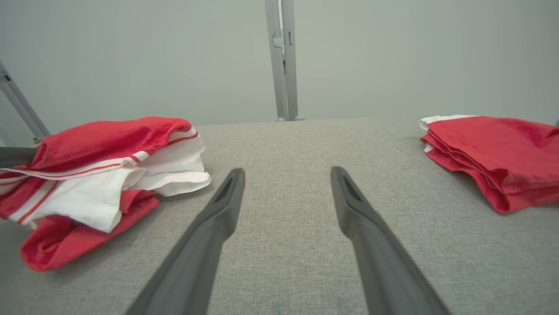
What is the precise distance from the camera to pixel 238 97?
2.412 ft

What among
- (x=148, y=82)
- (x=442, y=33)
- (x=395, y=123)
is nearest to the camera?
(x=395, y=123)

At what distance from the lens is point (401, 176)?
0.260 meters

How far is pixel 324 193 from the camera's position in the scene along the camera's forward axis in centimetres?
24.4

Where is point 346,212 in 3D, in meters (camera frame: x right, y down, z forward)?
(0.026, 0.021, 0.083)

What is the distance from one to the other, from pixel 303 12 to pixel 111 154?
590mm

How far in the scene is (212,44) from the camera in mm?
648

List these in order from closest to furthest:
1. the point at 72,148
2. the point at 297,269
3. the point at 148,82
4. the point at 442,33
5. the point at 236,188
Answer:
the point at 236,188 → the point at 297,269 → the point at 72,148 → the point at 442,33 → the point at 148,82

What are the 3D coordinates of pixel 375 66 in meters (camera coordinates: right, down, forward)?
(0.292, -0.275, 0.652)

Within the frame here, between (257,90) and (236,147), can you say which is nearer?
(236,147)

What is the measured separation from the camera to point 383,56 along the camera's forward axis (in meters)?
0.636

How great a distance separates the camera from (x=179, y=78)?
712mm

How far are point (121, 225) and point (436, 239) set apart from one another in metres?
0.294

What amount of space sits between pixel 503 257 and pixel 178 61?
0.818 m

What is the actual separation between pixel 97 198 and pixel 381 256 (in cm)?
24.3

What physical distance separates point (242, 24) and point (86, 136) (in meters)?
0.537

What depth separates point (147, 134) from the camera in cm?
23.6

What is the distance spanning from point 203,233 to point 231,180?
0.030 meters

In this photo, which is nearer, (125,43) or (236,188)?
(236,188)

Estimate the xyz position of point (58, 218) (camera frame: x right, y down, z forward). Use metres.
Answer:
(-0.207, 0.058, 0.193)

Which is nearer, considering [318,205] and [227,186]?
[227,186]

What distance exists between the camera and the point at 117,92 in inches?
29.60

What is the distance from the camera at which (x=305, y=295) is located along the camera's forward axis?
16.4 centimetres
